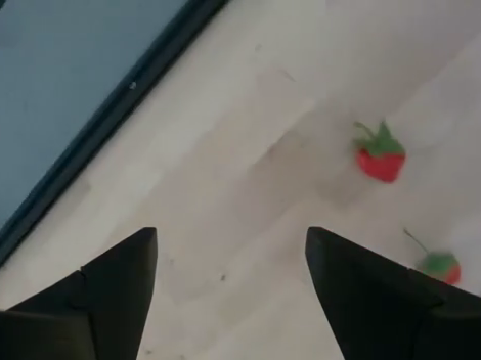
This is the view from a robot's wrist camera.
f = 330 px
**Question:** What advance is still needed to bring the fingertips level with the small red strawberry at <380, 153> in centimetres?
**Answer:** ~13.0 cm

**Question:** How far to the left or right of where the gripper is pointing is the small red strawberry at <380, 153> in centimetres?
**Answer:** 11.4 cm to the right

